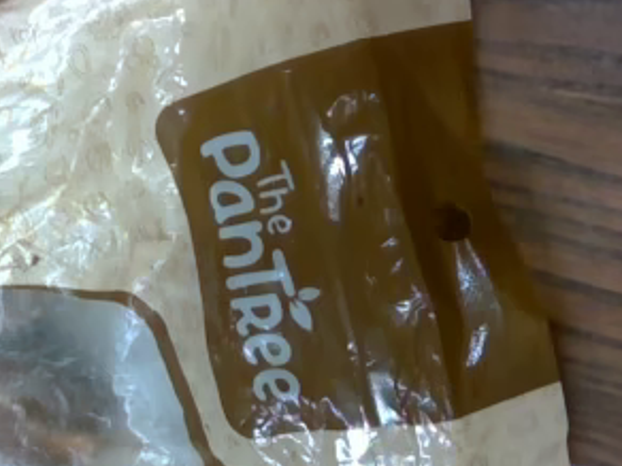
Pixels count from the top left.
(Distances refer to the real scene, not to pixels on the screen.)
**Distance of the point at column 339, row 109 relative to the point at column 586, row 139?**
49 mm.

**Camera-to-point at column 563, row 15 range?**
131 mm.

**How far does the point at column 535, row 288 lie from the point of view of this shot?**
147 mm.

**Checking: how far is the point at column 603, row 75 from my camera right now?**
133 mm.

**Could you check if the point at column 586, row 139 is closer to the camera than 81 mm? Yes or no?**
No.

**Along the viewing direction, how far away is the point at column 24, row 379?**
142 mm.

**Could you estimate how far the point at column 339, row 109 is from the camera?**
124 mm.

